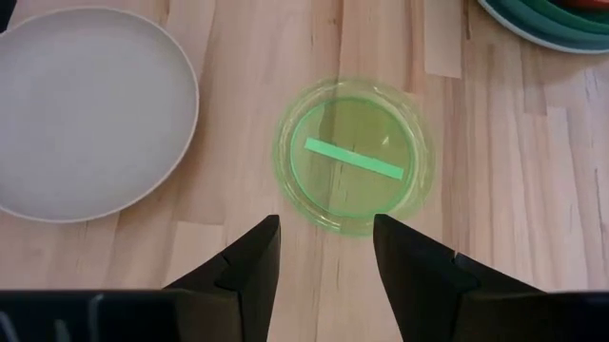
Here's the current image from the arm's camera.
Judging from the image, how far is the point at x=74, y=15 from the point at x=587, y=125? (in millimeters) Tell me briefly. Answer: Close to 524mm.
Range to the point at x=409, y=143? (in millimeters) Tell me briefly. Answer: Maybe 304mm.
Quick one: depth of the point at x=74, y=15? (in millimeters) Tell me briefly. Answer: Maybe 283mm.
